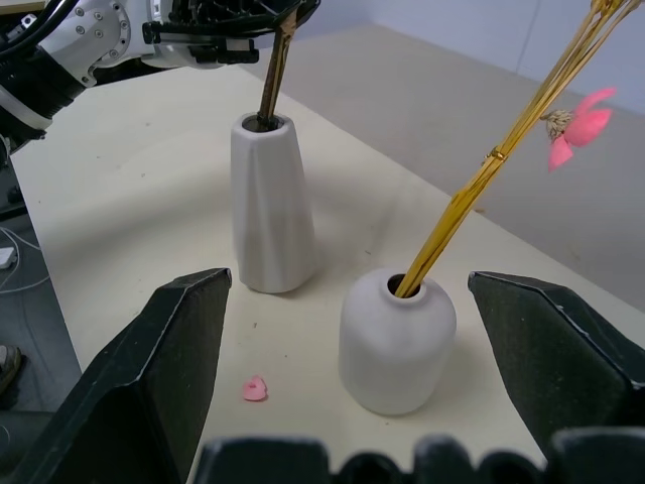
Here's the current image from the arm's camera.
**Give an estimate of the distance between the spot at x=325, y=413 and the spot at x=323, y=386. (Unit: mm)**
20

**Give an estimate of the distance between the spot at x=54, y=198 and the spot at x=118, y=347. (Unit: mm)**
464

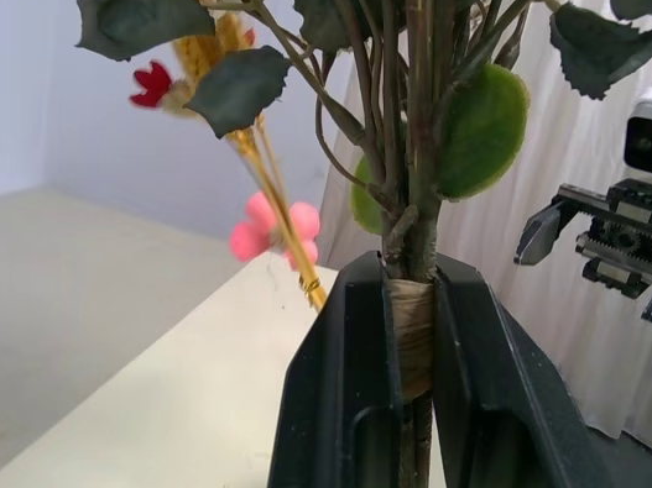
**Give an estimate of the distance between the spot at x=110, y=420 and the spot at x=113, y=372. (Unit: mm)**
63

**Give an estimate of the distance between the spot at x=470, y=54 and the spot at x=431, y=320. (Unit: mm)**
47

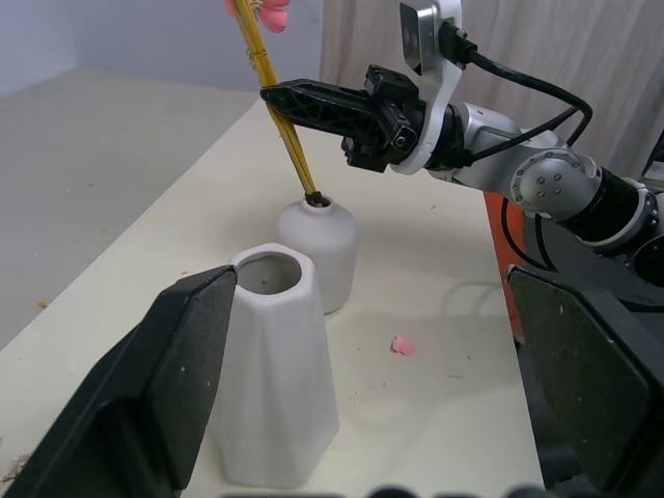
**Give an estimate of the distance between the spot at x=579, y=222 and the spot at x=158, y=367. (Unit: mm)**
331

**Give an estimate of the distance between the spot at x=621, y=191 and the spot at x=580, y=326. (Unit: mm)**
283

